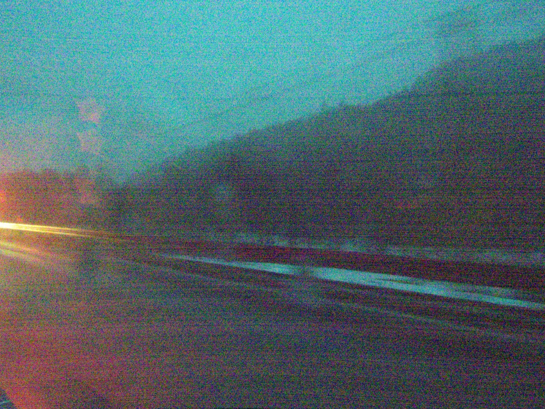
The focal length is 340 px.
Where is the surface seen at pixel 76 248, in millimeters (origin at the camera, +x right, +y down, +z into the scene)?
(-7303, 1582, 12138)

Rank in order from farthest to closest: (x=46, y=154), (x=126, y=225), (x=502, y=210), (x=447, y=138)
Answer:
(x=126, y=225), (x=502, y=210), (x=447, y=138), (x=46, y=154)

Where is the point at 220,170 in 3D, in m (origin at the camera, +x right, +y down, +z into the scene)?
(-9.26, -5.81, 59.19)

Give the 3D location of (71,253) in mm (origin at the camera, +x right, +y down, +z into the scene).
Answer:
(-6665, 1564, 10766)

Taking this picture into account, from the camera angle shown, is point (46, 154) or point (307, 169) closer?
point (46, 154)

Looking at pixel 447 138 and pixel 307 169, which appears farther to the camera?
pixel 307 169

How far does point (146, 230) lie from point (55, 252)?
63.5 meters

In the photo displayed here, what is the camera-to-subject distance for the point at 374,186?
229ft

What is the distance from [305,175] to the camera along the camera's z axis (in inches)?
3011

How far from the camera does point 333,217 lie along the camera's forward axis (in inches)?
2833

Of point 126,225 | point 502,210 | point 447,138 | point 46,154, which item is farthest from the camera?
point 126,225

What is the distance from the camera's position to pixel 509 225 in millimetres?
67754

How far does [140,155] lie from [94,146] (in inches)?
25.9

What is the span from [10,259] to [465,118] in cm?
1377

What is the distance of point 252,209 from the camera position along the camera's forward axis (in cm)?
5547

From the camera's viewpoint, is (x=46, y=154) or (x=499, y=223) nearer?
(x=46, y=154)

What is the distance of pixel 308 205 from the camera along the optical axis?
254 feet

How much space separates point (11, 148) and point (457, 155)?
10.4 meters

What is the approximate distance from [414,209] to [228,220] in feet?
100

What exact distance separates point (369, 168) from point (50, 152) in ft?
231

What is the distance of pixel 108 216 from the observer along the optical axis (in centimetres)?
7550

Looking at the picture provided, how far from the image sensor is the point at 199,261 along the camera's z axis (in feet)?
153

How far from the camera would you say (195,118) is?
7.23 feet
